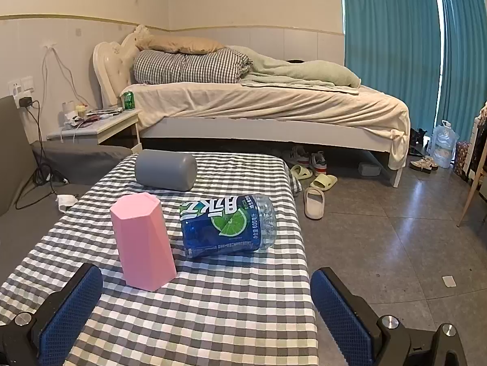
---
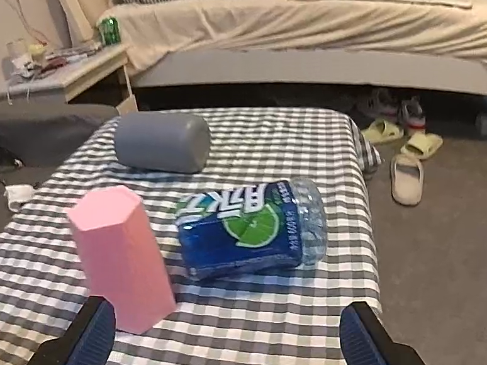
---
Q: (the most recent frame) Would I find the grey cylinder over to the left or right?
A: left
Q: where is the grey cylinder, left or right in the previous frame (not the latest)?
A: left
